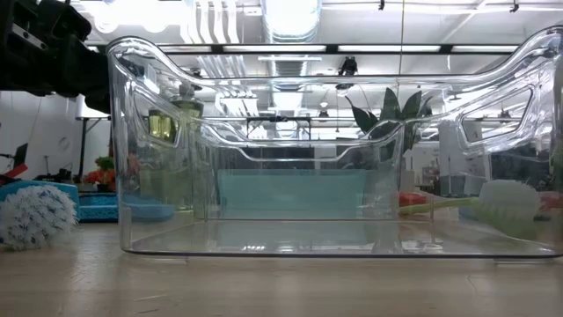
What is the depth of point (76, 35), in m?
0.38
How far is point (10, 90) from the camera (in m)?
0.36
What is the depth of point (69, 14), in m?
0.36
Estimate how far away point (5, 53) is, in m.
0.27
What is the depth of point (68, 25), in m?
0.36
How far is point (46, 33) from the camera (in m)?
0.34
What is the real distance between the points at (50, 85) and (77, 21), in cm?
9.7
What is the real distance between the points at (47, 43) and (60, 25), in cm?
3.2
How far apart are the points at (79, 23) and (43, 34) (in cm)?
5.2
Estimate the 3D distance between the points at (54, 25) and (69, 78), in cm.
7.6
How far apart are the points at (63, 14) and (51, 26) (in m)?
0.02
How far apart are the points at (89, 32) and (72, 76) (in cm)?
9.8
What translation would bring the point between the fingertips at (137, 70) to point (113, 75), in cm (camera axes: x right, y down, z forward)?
-2.3, 0.9, -1.2
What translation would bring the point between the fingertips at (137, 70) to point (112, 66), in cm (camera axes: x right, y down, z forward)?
-2.6, -0.2, -1.1
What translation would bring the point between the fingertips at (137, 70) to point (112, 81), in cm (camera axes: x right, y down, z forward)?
-2.9, 1.5, -0.5
